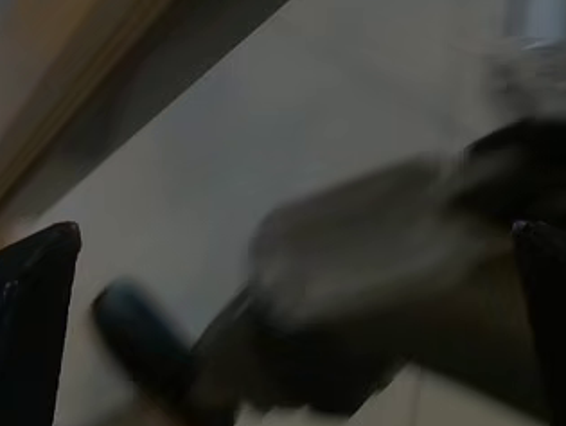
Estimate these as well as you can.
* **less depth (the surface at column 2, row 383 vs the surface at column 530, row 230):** The surface at column 2, row 383
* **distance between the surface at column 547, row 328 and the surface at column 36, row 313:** 7 cm
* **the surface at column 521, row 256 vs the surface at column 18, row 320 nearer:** The surface at column 18, row 320
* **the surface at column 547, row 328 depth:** 10 cm
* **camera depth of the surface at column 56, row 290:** 10 cm
